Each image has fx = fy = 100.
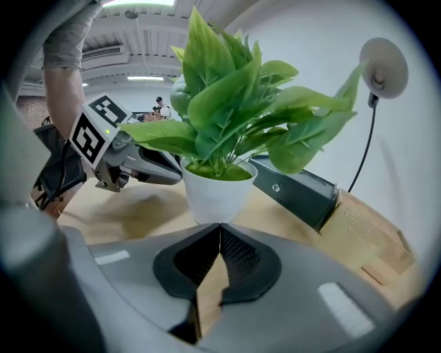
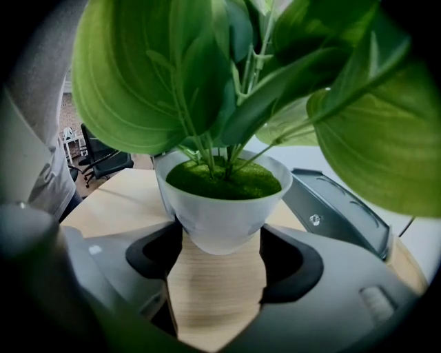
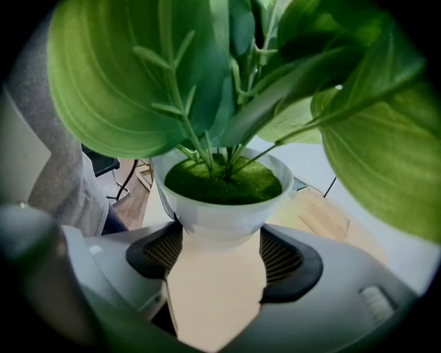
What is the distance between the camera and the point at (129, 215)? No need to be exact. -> 856 mm
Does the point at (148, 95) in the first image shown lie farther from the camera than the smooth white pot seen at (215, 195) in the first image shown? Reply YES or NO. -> YES
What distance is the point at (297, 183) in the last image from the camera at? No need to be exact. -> 373 mm
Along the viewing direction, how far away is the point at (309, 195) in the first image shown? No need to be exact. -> 174 mm
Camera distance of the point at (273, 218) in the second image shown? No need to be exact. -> 157 mm
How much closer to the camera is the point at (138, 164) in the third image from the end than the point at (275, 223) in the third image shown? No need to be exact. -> 142 mm
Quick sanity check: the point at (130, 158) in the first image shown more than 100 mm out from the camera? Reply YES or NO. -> YES
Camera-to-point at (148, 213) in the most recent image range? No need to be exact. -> 228 mm
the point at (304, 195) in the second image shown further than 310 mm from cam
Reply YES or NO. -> NO
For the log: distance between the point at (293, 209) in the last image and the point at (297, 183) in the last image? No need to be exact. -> 144 mm
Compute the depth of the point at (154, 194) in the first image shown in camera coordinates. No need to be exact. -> 200 mm
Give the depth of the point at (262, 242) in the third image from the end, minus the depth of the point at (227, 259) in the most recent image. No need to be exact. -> -109 mm
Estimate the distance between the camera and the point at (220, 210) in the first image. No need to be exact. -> 140 mm
